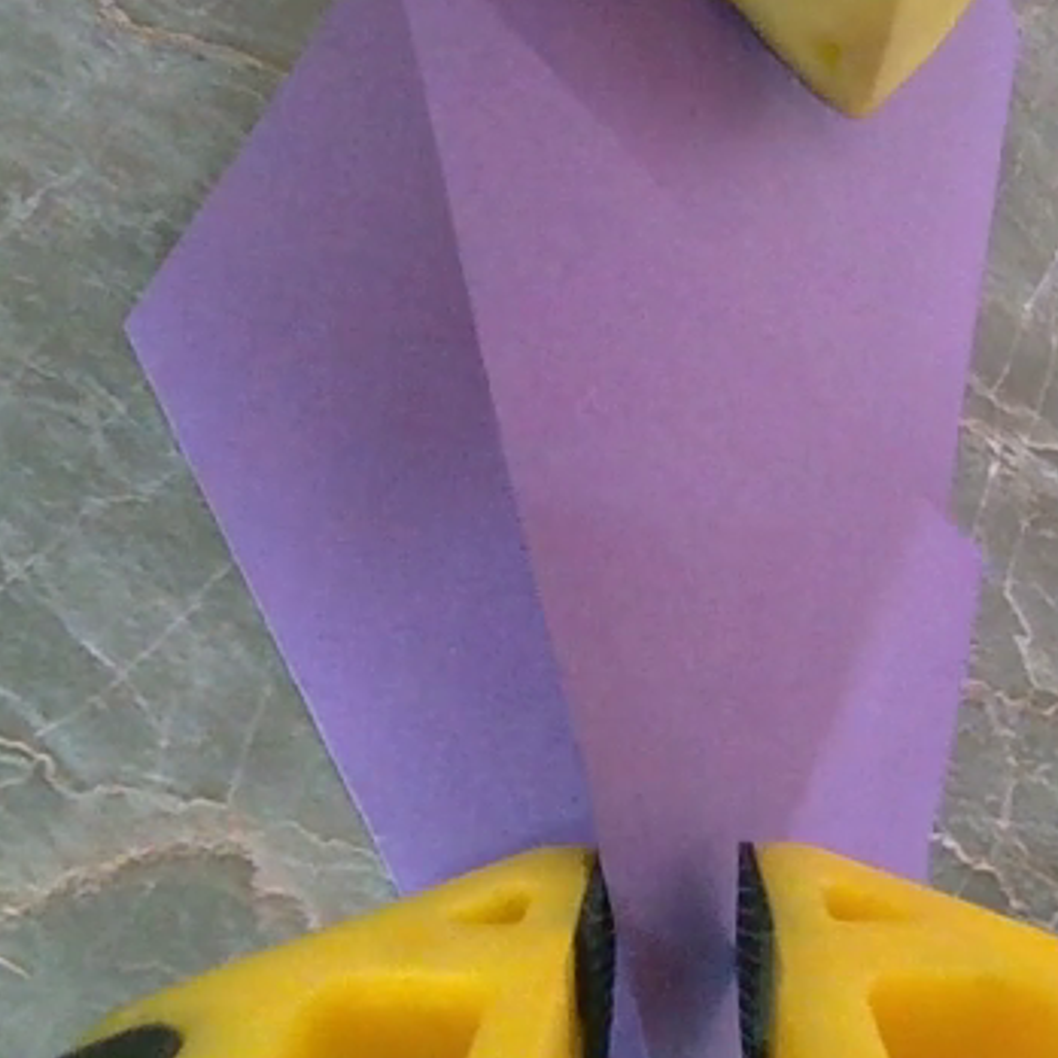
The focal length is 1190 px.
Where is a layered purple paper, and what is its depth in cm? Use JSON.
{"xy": [554, 342], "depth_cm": 10.4}
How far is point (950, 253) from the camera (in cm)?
15.9
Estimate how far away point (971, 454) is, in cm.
15.4
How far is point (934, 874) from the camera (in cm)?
12.6
